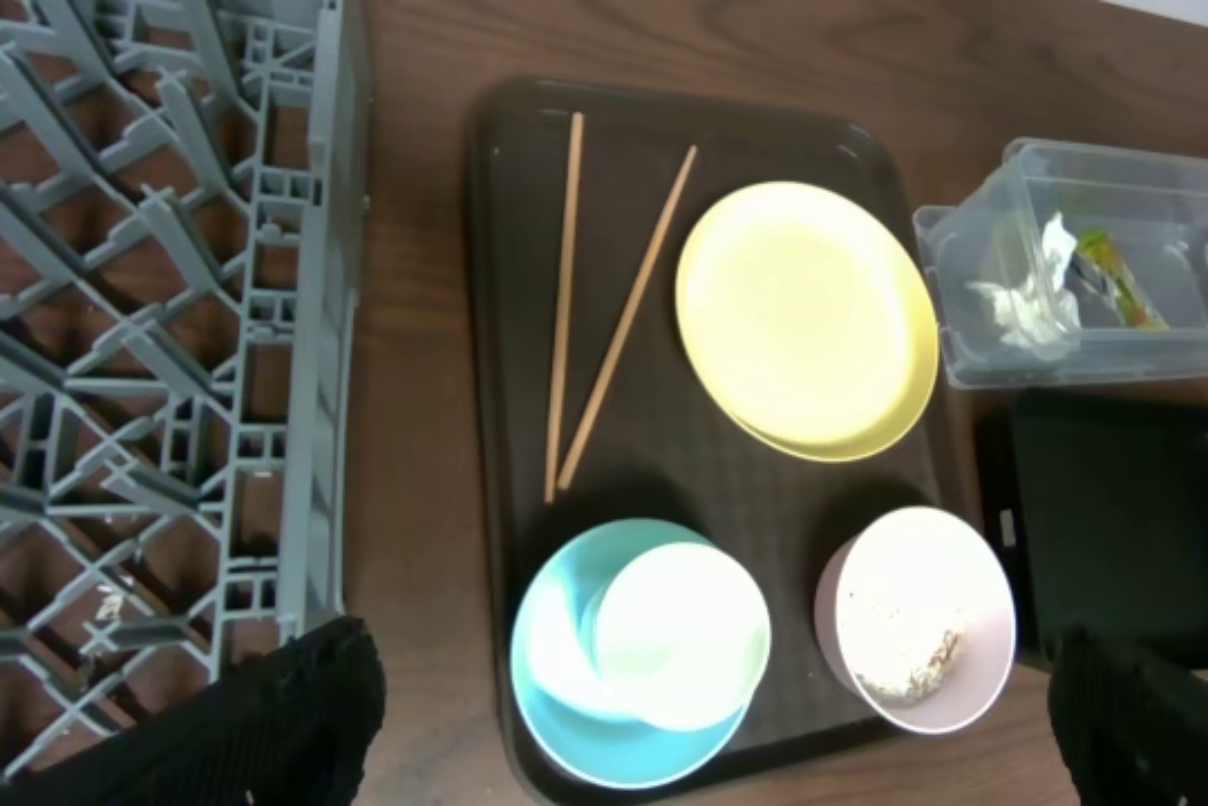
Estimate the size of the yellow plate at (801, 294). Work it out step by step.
True size ~ 18.7 cm
Edge pixels: (741, 190), (872, 452)
Size in the image = sqrt((872 - 741)**2 + (452 - 190)**2) = 293 px
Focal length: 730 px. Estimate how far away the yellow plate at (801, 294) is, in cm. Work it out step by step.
Depth = focal length * true size / size in the image = 730 * 18.7 / 293 = 46.6 cm
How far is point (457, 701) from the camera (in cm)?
35.1
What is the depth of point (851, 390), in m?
0.475
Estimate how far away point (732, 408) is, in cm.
44.0
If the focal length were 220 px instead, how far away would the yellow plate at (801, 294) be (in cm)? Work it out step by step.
Depth = focal length * true size / size in the image = 220 * 18.7 / 293 = 14.0 cm
